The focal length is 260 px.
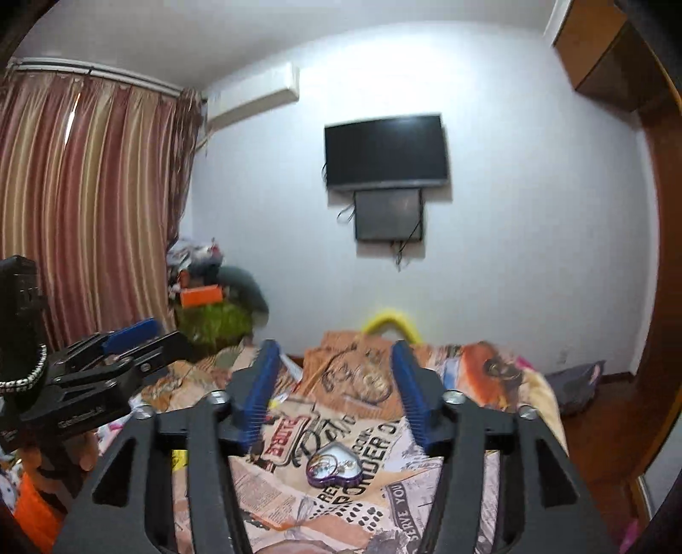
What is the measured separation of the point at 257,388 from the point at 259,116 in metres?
2.163

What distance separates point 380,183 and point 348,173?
20.4cm

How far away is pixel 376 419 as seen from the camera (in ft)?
2.098

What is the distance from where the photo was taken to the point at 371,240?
1498mm

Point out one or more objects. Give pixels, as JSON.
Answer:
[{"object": "curtain", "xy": [85, 204]}]

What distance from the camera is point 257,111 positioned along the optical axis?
170.4 cm

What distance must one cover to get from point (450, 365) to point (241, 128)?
214.6cm

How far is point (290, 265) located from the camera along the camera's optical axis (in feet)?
5.890

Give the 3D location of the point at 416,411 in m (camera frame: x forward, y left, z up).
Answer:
(0.075, -0.027, -0.042)

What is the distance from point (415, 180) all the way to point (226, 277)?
4.345 ft

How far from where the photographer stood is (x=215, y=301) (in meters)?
1.586

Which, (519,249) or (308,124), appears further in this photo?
(308,124)

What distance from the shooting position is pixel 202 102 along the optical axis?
73.10 inches

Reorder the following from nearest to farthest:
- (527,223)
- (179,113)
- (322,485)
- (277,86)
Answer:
(322,485) → (527,223) → (277,86) → (179,113)

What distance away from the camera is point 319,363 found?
797mm

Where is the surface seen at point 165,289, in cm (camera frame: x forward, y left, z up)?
(165.6, 122.6, -5.4)

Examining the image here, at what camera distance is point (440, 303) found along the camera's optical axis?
1464mm

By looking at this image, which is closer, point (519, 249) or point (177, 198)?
point (519, 249)
